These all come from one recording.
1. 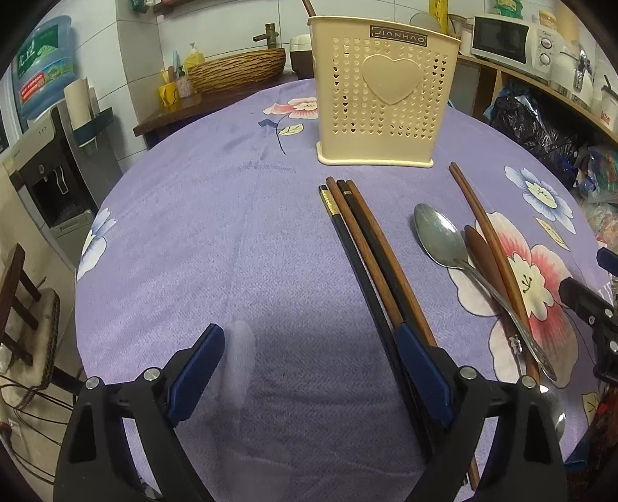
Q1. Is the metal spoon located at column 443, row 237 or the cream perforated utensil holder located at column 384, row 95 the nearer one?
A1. the metal spoon

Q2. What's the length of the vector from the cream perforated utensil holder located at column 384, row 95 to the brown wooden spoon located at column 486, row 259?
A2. 16.4 cm

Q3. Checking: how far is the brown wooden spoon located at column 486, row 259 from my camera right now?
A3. 13.6 cm

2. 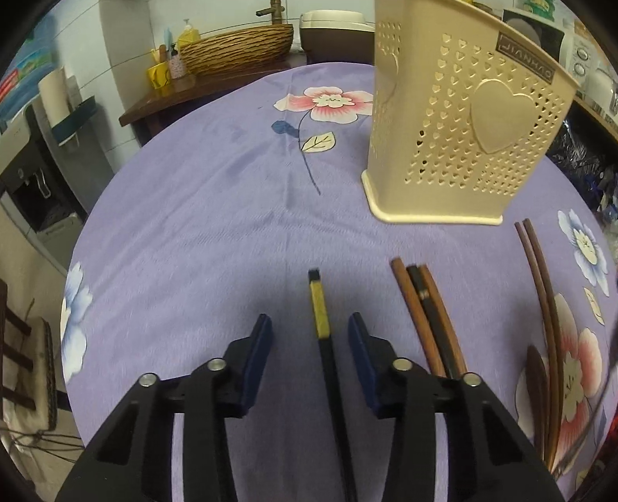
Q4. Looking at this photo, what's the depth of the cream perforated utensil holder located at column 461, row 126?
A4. 10.0 cm

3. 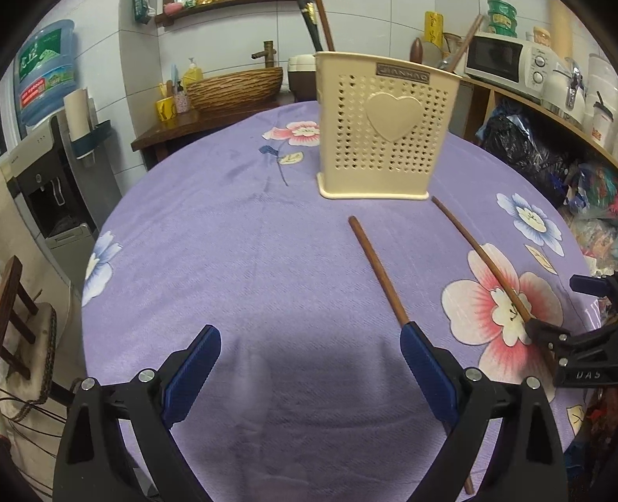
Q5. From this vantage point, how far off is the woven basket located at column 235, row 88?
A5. 63.8 cm

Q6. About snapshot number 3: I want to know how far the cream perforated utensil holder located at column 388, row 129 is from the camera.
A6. 19.9 cm

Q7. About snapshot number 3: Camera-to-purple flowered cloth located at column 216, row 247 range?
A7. 20.5 cm

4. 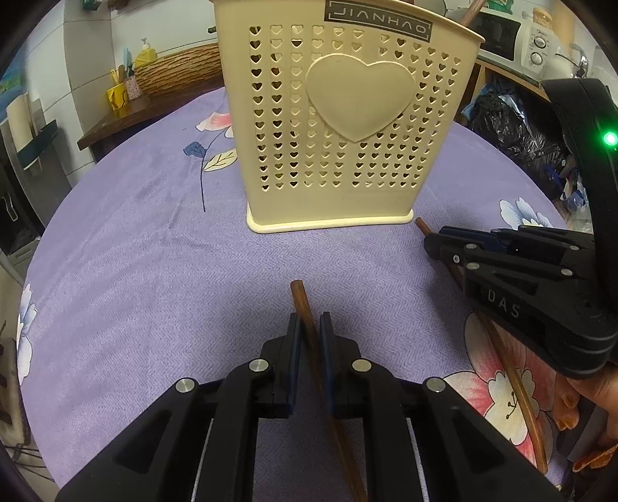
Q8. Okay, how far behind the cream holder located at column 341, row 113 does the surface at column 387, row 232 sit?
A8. 6.9 cm

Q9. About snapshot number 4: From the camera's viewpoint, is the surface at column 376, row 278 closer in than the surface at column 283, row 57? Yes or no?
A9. no

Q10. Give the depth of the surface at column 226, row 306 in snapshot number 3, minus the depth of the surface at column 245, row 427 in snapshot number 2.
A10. 6.9 cm

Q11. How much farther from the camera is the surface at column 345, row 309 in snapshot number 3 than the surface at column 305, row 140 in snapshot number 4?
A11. 4.1 cm

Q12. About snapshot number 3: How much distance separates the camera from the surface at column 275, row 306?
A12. 16.3 cm

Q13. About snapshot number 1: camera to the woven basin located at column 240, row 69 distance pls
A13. 60.0 cm

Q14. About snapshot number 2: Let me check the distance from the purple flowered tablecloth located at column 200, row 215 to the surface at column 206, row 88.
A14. 58.6 cm

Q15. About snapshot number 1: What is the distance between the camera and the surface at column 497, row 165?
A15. 25.5 cm

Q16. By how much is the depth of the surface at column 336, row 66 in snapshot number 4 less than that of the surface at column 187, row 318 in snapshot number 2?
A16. 4.2 cm

